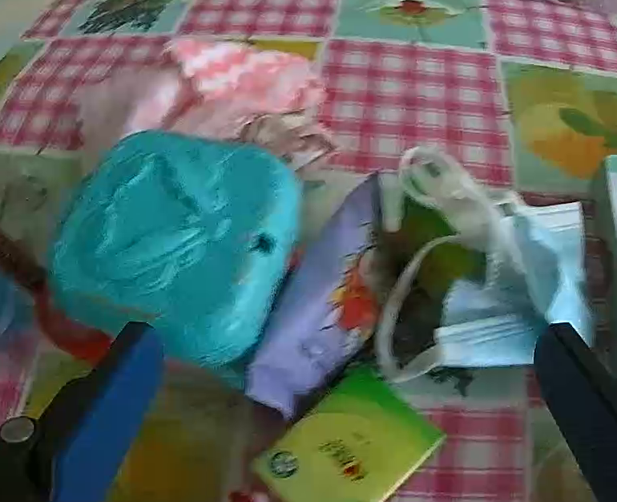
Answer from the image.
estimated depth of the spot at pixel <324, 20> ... 0.36 metres
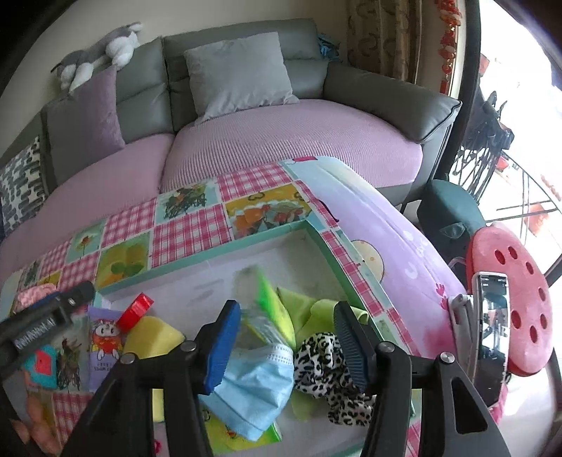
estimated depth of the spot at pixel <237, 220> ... 0.31 metres
